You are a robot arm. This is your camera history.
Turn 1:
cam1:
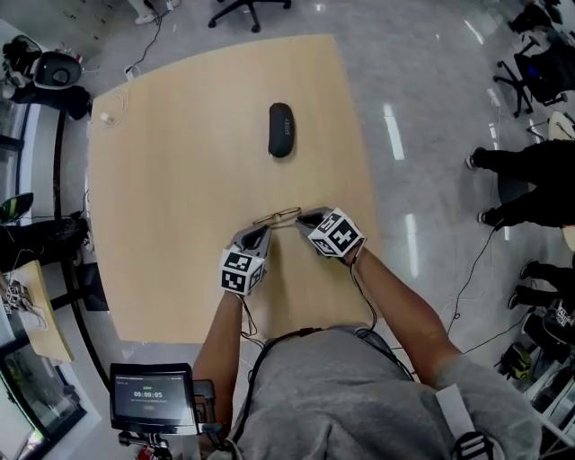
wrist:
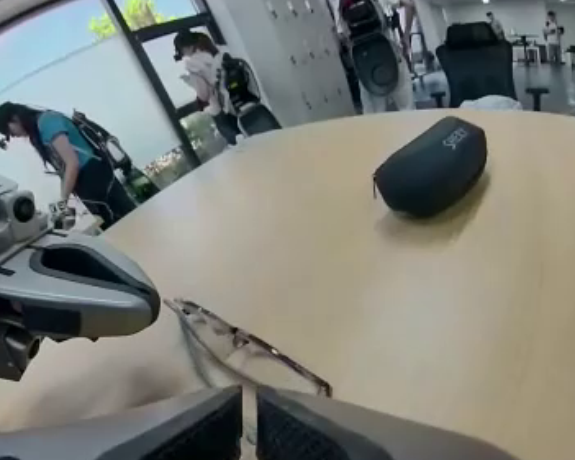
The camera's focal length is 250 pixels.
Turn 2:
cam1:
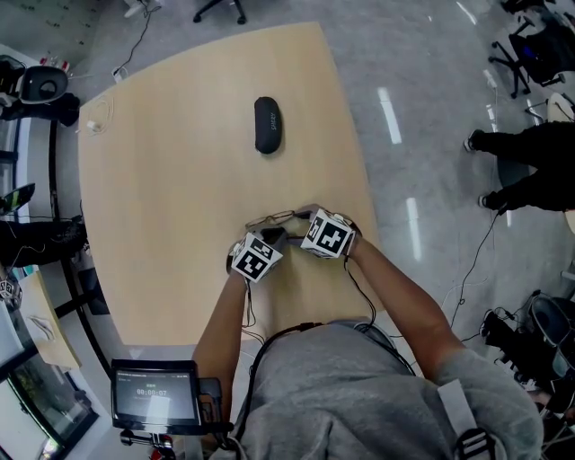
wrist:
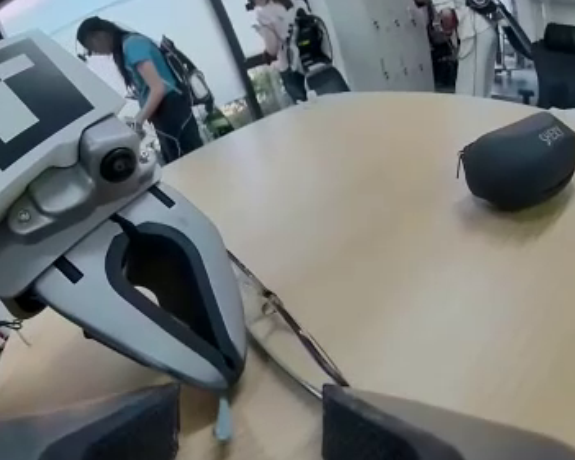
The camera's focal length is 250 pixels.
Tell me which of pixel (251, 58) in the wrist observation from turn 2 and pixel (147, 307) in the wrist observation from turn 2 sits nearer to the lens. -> pixel (147, 307) in the wrist observation from turn 2
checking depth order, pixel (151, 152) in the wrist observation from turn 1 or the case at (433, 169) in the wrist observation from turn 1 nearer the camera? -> the case at (433, 169) in the wrist observation from turn 1
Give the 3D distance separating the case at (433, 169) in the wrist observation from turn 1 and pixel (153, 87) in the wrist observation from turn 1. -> roughly 261 cm
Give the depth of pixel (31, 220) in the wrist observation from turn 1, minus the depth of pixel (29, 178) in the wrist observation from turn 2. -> 5 cm
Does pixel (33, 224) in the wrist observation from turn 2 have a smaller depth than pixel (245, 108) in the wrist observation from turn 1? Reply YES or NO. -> YES
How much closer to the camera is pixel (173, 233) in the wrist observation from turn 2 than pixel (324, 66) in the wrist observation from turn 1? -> 232 cm
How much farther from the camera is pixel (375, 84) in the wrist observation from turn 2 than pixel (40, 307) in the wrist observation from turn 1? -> 209 cm
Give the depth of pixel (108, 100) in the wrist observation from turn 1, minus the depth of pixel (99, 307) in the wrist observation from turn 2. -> 169 cm
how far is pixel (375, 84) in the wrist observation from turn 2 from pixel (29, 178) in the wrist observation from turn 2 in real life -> roughly 266 cm
